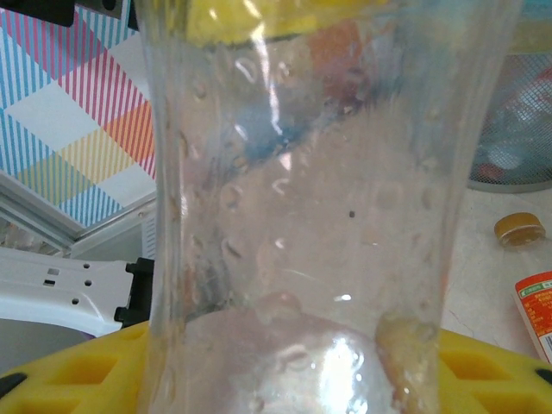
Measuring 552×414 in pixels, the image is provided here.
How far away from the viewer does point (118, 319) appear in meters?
0.303

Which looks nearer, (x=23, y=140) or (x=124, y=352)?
(x=124, y=352)

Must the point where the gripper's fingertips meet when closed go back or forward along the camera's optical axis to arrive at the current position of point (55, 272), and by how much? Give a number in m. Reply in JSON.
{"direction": "forward", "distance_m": 0.206}

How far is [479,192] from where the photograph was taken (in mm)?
411

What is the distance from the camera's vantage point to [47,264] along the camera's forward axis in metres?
0.299

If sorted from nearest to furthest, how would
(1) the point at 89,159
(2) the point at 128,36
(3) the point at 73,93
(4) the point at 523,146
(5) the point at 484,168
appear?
(4) the point at 523,146 → (5) the point at 484,168 → (2) the point at 128,36 → (3) the point at 73,93 → (1) the point at 89,159

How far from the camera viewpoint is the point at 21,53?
43.3cm

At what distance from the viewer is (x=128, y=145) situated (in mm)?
567

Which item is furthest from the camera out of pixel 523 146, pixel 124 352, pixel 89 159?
pixel 89 159

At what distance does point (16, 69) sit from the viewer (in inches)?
17.50

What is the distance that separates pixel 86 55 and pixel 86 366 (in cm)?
50.0

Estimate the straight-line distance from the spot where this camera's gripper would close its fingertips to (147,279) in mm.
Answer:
272

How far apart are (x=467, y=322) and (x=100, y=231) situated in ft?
2.004

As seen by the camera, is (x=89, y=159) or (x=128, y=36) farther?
(x=89, y=159)

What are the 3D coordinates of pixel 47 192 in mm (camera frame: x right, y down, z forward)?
(-393, -27, 590)

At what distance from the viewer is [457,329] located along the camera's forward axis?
0.336m

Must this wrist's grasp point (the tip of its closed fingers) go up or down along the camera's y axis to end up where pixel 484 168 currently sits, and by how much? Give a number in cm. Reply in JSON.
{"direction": "up", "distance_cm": 8.0}

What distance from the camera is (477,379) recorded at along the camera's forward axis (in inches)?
2.39

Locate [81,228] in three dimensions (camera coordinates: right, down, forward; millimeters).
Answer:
(-375, 41, 664)

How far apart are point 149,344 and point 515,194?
44.9cm

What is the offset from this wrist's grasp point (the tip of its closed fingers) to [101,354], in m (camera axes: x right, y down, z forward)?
(-0.037, -0.004, -0.022)

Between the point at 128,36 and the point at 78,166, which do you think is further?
the point at 78,166

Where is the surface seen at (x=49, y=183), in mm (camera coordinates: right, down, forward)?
(-383, -43, 578)

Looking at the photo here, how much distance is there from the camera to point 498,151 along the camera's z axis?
353 millimetres

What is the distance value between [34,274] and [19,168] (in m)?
0.349

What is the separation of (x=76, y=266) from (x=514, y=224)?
42.2 cm

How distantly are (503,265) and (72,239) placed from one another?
700 millimetres
